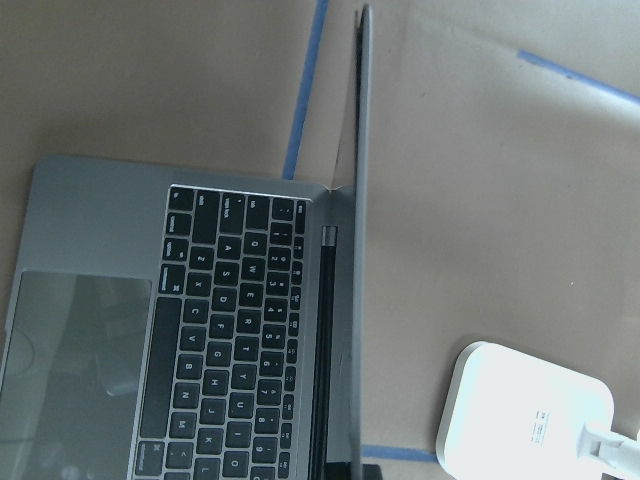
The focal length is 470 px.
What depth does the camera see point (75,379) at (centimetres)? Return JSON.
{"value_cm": 32.5}

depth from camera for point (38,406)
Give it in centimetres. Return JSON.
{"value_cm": 31.7}

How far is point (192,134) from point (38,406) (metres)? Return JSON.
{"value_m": 0.223}

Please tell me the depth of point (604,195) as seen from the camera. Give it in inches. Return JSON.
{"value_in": 19.2}

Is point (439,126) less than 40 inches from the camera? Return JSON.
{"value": true}

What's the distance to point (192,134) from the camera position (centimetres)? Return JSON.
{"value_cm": 36.7}

